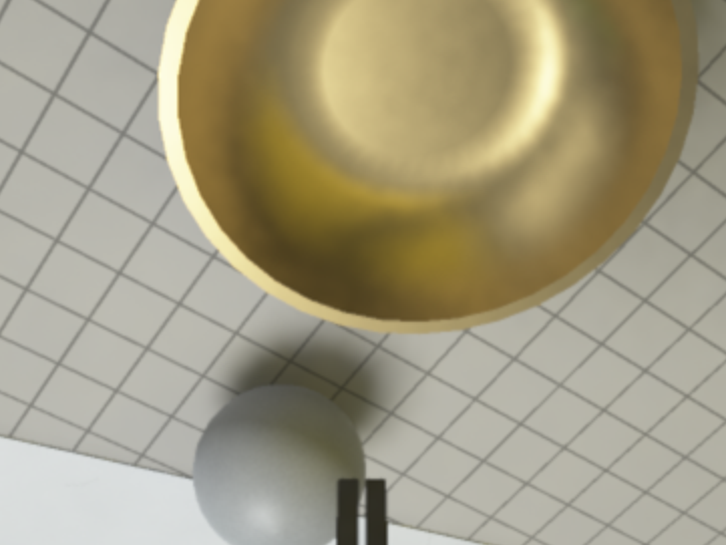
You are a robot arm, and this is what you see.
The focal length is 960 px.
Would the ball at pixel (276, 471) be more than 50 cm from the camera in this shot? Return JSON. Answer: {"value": false}
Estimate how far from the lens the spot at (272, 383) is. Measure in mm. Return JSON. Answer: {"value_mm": 233}
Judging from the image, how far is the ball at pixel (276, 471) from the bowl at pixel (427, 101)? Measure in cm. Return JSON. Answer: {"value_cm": 8.3}
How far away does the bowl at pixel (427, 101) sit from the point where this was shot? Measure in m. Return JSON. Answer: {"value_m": 0.193}
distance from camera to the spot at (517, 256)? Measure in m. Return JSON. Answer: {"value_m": 0.197}
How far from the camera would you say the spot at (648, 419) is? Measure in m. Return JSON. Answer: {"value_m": 0.247}
